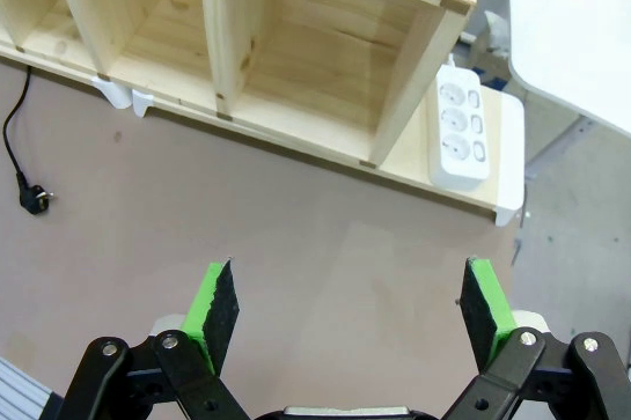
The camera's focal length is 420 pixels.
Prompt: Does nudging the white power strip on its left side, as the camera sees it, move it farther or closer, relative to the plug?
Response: farther

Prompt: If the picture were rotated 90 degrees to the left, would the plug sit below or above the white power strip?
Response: below

